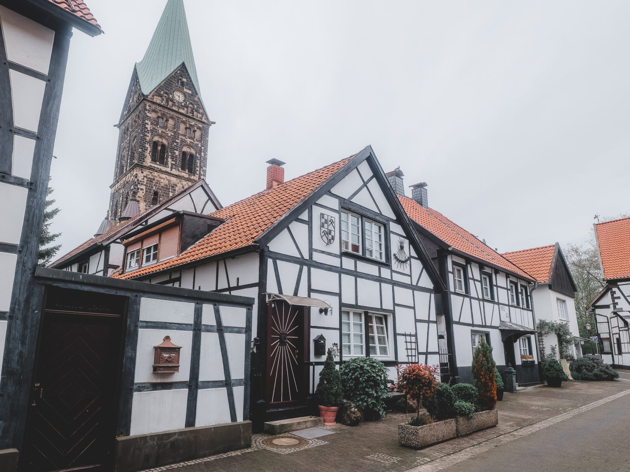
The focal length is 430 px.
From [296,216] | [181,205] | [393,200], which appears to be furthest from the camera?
[181,205]

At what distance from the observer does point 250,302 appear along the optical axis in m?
8.09

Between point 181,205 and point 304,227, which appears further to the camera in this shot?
point 181,205

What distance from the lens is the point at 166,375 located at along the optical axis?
21.9ft

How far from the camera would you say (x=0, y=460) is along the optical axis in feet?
15.7

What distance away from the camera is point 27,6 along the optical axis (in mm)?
5978

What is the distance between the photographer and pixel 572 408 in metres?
12.7

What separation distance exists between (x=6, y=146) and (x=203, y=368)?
14.3ft

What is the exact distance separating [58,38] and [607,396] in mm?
19221

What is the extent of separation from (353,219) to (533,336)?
15.1 metres

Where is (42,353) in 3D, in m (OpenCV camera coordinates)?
(-3.61, 1.57, 5.58)

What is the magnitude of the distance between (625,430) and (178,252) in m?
12.1

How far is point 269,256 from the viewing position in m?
10.2

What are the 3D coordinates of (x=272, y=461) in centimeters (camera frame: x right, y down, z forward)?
(-67, 360, 672)

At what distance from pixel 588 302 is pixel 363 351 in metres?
34.4

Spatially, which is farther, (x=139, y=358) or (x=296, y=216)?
(x=296, y=216)

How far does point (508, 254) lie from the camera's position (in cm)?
2927

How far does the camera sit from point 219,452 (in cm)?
704

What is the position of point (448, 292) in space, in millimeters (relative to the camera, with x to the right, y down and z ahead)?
(4912, 2102, 15955)

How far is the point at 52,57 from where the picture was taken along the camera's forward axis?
6172mm

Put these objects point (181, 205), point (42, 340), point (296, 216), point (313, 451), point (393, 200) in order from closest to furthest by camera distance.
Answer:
point (42, 340)
point (313, 451)
point (296, 216)
point (393, 200)
point (181, 205)

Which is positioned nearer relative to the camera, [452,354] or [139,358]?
[139,358]

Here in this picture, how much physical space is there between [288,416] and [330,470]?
3.21 m
